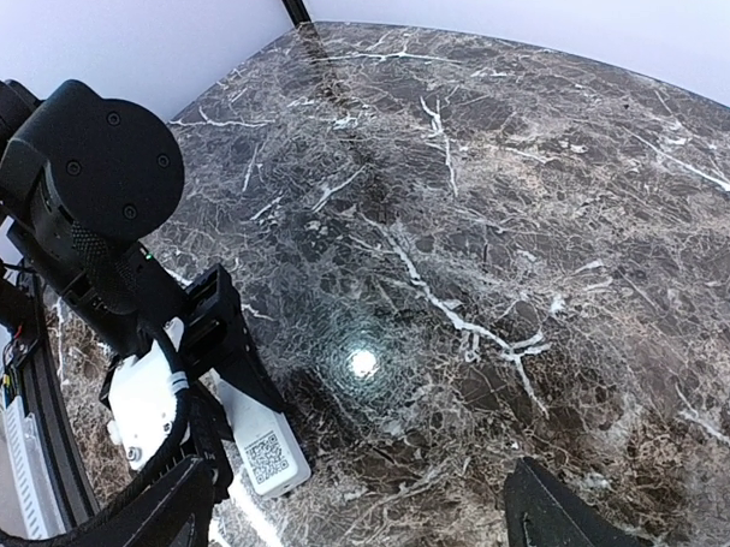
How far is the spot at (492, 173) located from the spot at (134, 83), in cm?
roughly 65.8 centimetres
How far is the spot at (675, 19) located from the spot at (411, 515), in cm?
roughly 52.7 centimetres
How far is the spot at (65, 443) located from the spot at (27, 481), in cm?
roughly 8.4 centimetres
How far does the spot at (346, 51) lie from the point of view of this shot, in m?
roughly 0.584 metres
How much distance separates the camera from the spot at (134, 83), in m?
roughly 0.622 metres
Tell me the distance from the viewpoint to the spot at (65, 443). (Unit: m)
roughly 0.326 metres
